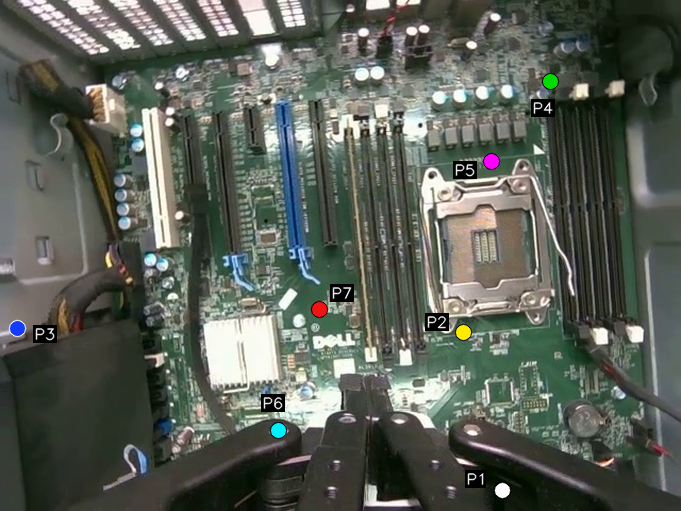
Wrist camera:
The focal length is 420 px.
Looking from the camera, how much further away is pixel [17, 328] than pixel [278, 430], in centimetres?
roughly 9 cm
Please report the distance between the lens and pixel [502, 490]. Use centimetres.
roughly 9 cm
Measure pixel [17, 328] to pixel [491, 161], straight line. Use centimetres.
roughly 27 cm
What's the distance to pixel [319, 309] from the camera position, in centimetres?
roughly 27 cm
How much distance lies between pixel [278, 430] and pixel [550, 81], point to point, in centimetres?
roughly 26 cm
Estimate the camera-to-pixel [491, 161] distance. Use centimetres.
roughly 26 cm
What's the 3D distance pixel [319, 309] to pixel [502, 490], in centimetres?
roughly 18 cm
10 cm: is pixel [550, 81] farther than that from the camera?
yes
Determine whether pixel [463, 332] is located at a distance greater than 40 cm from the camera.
no
